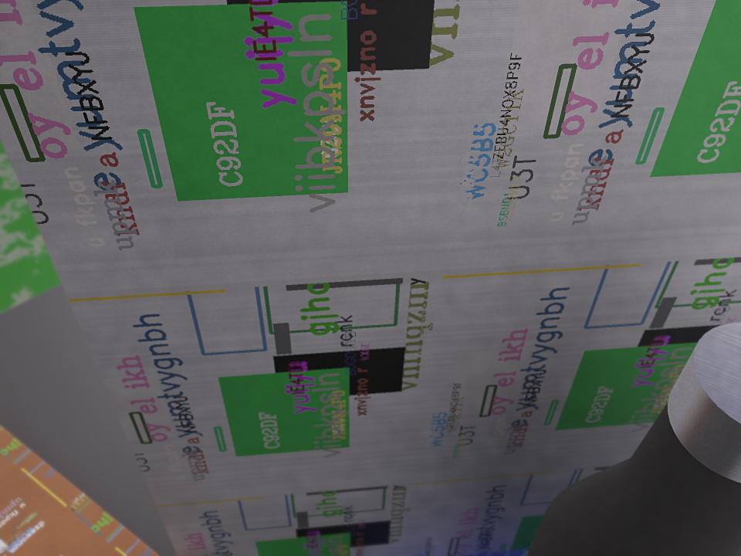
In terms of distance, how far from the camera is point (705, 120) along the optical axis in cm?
17.4

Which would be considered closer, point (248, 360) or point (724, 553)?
point (724, 553)

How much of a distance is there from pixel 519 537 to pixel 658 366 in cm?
13.5

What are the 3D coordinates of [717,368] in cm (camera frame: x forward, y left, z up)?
(14.5, -7.2, -1.9)

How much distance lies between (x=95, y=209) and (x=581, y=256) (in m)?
0.134

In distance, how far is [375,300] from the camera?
209mm

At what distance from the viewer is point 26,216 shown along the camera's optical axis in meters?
1.685

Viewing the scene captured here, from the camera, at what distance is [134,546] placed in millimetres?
314

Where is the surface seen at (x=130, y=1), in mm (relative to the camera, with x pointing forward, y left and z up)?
(139, 48, 55)

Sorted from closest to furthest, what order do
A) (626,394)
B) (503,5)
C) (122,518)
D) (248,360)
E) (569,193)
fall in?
(503,5) → (569,193) → (248,360) → (626,394) → (122,518)

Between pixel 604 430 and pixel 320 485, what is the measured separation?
4.55 inches

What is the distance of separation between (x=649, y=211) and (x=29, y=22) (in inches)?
6.24

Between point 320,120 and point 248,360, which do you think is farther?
point 248,360

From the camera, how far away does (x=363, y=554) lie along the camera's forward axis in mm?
336

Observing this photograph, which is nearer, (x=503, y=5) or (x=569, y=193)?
(x=503, y=5)

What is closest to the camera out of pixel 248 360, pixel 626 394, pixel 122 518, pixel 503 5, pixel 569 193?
pixel 503 5

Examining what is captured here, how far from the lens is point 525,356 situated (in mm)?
237

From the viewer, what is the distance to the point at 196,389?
23.1cm

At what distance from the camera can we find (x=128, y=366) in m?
0.219

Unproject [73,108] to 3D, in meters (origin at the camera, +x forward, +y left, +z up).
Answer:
(0.154, 0.065, 0.037)

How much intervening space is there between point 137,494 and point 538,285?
0.263 m

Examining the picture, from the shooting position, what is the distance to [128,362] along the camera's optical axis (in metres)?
0.217

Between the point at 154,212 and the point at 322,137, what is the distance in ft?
0.156
